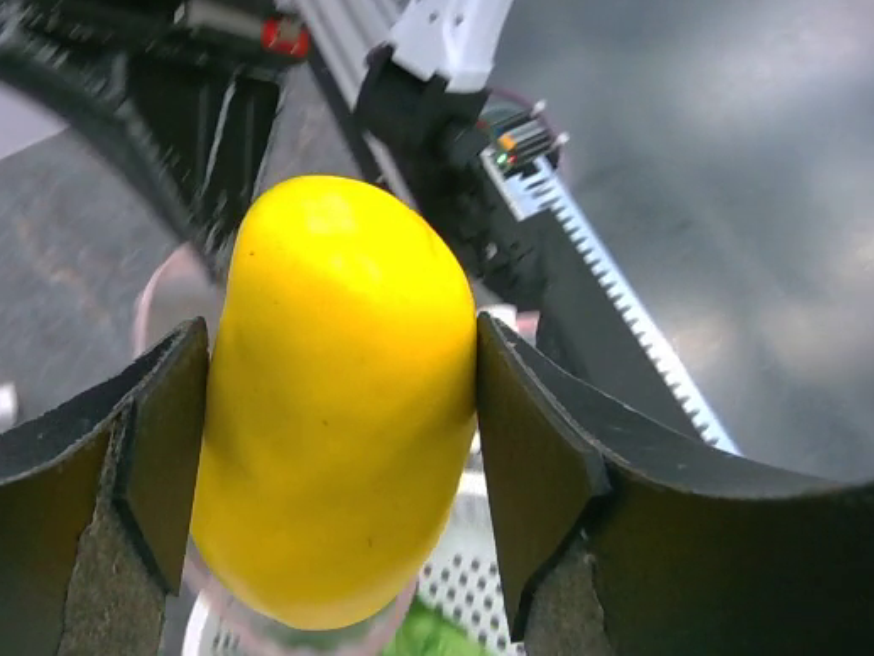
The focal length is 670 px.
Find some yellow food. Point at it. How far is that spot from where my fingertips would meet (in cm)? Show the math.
Where the fingertips would meet: at (343, 336), depth ≈ 14.9 cm
Yellow food: at (338, 431), depth ≈ 12.5 cm
Ahead = object depth − fingertip depth = 12.5 − 14.9 = -2.4 cm
Right of the fingertips ≈ -0.1 cm
Down from the fingertips ≈ 1.5 cm
Total distance = √(ahead² + right² + down²) = √((-2.4)² + (-0.1)² + 1.5²) = 2.8 cm
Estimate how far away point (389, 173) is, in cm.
60.6
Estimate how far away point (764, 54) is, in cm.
57.6
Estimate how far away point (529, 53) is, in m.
0.629
